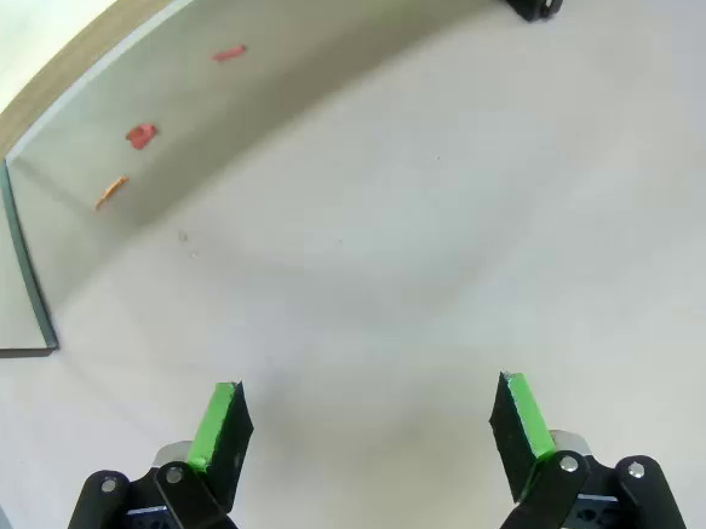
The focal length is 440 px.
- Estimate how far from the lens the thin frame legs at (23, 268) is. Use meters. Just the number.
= 0.269
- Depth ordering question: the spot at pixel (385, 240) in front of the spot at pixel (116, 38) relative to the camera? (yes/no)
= No.
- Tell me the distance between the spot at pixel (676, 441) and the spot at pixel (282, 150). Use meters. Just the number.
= 0.297
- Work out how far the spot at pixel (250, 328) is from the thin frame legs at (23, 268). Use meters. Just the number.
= 0.198
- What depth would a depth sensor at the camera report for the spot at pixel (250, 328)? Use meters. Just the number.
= 0.241
